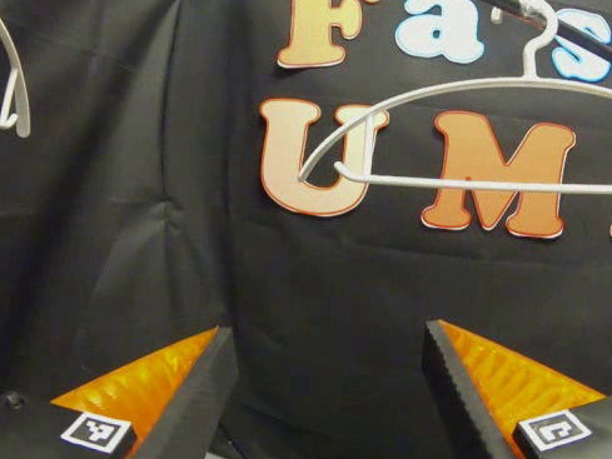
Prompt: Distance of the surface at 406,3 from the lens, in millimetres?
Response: Somewhere near 878 mm.

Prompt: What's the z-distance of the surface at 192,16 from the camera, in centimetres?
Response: Maybe 98.3 cm.

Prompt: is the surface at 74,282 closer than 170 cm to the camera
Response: yes

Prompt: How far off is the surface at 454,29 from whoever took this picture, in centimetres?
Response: Maybe 84.9 cm.

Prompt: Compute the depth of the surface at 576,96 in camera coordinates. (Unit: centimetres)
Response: It's 77.2 cm away.

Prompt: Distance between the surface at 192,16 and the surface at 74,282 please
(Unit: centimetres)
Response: My estimate is 88.6 cm.

